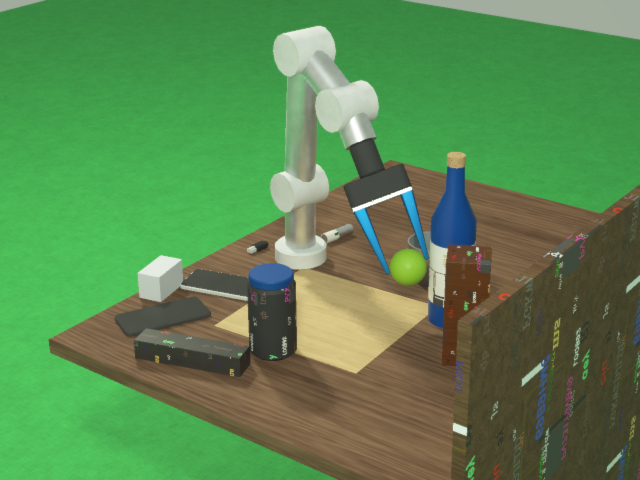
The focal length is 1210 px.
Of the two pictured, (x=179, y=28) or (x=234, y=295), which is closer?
(x=234, y=295)

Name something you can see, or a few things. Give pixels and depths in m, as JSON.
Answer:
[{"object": "box", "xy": [463, 290], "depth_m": 1.884}, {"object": "block", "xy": [160, 278], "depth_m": 2.135}]

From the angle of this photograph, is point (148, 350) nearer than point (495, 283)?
Yes

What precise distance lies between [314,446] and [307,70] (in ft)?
2.235

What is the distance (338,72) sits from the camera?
2.080 m

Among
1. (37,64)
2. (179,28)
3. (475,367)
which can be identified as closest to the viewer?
(475,367)

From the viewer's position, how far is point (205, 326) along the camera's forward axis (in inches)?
81.52

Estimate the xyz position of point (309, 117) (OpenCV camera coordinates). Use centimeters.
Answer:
(-1.9, -21.8, 214.8)

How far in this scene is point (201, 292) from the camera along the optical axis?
2.182 meters

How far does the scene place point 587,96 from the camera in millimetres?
5521

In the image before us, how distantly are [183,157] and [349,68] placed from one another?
138.9 cm

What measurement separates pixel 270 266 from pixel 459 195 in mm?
330

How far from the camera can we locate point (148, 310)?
2.108m

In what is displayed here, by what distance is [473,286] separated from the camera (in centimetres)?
187.9

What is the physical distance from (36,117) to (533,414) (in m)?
4.026

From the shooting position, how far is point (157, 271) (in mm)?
2151

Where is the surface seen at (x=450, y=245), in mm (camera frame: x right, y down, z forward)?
(208, 9, 1922)

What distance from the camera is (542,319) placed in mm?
1631
